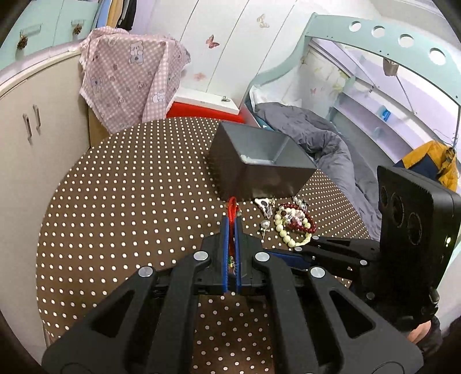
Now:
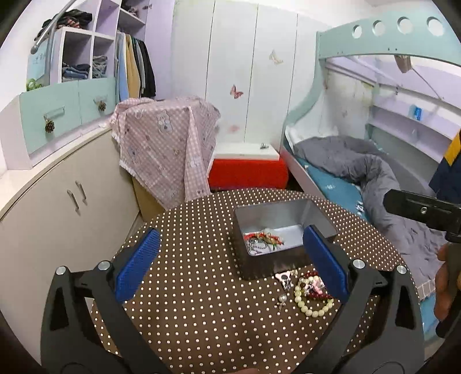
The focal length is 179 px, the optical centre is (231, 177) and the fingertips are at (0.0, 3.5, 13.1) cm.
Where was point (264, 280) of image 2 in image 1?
[244, 204]
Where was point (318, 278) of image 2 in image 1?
[296, 211]
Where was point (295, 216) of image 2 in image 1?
[269, 151]
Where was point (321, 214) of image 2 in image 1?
[299, 151]
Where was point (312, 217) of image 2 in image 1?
[287, 155]
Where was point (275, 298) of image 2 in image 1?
[257, 224]
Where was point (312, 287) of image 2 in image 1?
[292, 217]
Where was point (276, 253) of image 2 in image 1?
[266, 168]
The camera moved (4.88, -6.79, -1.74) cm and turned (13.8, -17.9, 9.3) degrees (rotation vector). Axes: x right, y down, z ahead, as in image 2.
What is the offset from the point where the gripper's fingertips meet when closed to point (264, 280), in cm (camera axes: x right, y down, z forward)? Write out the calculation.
Same point in image 1: (244, 204)
Lens distortion: too large to triangulate
Depth ≈ 22.2 cm
Right of the camera ≈ 4.8 cm
Down from the camera ≈ 14.8 cm
Offset = (right, down, depth) - fingertips = (4.8, 14.8, 22.2) - (0.0, 3.5, 13.1) = (4.8, 11.3, 9.1) cm
Is that point where the fingertips would close? no
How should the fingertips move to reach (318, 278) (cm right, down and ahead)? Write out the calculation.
Same point in image 1: (296, 211)
Lens distortion: too large to triangulate
Depth ≈ 20.9 cm
Right of the camera ≈ 12.9 cm
Down from the camera ≈ 14.9 cm
Offset = (right, down, depth) - fingertips = (12.9, 14.9, 20.9) - (0.0, 3.5, 13.1) = (12.9, 11.4, 7.8) cm
Is that point where the fingertips would close? no
